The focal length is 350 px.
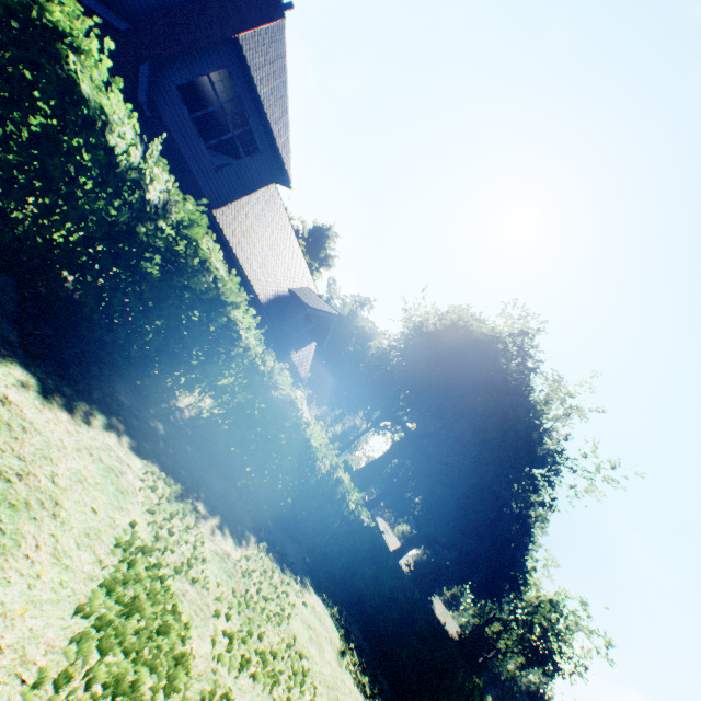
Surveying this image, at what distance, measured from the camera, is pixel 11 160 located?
4074mm

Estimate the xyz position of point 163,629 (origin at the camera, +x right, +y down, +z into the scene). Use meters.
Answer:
(-1.71, 2.56, 3.21)

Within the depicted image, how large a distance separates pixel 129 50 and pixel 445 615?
68739 mm

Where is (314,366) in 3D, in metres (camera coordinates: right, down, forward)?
(-7.05, 3.14, 69.38)

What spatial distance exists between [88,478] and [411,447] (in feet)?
150

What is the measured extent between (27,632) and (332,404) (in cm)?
7560

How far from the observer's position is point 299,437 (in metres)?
8.38

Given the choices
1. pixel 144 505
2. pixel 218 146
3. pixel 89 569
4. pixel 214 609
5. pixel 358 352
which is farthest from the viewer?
pixel 358 352

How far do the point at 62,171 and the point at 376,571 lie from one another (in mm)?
15740

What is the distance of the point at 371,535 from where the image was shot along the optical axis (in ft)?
44.2

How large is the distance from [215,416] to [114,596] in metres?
4.45

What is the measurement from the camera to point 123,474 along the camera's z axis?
3.99 m

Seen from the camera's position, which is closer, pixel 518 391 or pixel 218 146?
pixel 218 146

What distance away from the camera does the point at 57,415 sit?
11.5ft

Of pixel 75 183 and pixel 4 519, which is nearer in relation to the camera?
pixel 4 519

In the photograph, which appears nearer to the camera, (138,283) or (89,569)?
(89,569)

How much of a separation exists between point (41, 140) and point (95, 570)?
15.0ft

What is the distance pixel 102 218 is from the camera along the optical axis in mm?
4621

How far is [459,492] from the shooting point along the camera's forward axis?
43.1 meters

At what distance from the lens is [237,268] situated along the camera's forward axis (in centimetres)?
1574

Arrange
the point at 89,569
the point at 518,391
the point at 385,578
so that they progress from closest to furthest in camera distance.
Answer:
the point at 89,569 < the point at 385,578 < the point at 518,391

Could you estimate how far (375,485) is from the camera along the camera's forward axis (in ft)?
186

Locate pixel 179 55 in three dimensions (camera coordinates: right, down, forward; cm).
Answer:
(-535, -922, 1095)
